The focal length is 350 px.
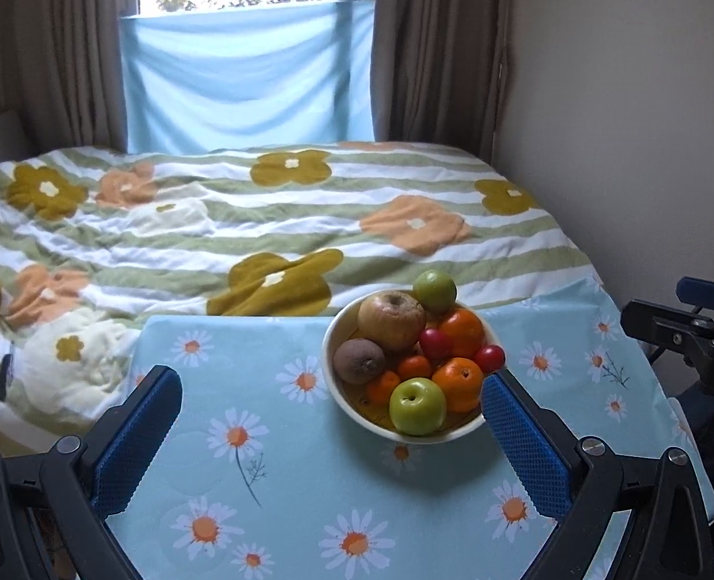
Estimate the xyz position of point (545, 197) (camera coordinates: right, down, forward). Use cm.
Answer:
(71.9, -33.8, 117.5)

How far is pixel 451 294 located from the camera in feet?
1.310

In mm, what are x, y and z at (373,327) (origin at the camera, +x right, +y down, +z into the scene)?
(17, 39, 363)

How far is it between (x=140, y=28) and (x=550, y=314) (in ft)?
5.559

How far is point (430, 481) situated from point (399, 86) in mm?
1467

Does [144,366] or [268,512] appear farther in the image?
[144,366]

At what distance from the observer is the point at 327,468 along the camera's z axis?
30.5 centimetres

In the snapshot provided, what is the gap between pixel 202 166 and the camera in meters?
1.053

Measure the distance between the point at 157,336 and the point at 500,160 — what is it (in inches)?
59.01

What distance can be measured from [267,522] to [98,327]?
1.931 feet

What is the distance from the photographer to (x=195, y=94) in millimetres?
1247

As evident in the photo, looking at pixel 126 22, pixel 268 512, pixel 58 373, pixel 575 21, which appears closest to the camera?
pixel 268 512

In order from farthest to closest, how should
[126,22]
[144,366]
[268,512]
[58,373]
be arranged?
1. [126,22]
2. [58,373]
3. [144,366]
4. [268,512]

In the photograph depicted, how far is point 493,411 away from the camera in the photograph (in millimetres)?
105

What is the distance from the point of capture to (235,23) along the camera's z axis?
1.090 m

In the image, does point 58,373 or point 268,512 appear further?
point 58,373

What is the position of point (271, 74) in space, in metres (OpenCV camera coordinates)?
(-0.356, -0.917, 1.278)

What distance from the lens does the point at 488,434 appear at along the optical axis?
336 millimetres

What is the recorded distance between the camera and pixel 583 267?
77.9 cm

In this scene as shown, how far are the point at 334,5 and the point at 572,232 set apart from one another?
1294 mm

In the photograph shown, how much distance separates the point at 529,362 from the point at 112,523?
498mm

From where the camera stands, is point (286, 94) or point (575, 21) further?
point (286, 94)

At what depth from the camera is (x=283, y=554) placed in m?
0.239
